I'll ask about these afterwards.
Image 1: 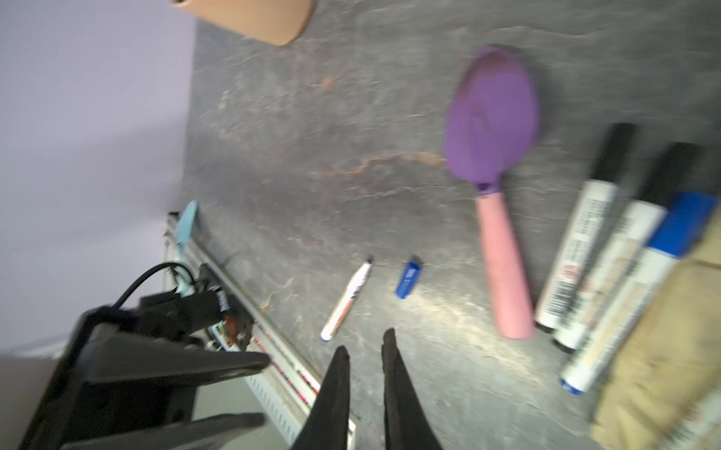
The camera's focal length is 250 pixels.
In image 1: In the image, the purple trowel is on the right.
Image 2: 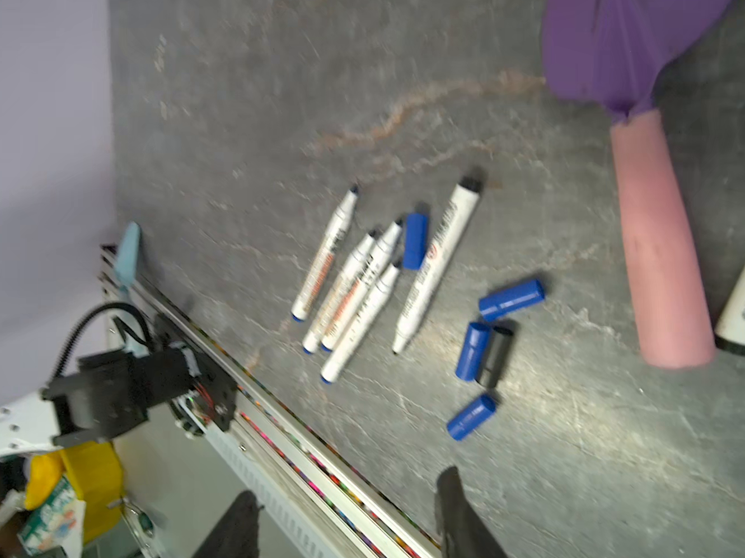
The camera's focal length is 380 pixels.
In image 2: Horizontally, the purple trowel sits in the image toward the right.
